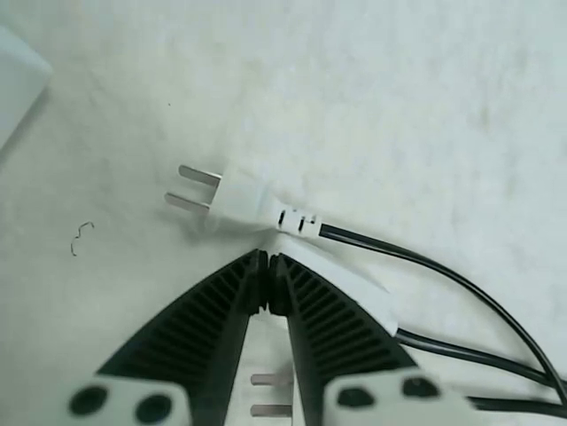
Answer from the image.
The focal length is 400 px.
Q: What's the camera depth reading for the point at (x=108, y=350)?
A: approx. 15.6 centimeters
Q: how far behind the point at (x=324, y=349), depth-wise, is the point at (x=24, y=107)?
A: approx. 4.7 centimeters
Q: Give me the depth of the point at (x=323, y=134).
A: approx. 15.4 centimeters
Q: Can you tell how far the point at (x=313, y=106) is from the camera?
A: approx. 15.3 centimeters
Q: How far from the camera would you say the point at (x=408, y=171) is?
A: approx. 15.6 centimeters
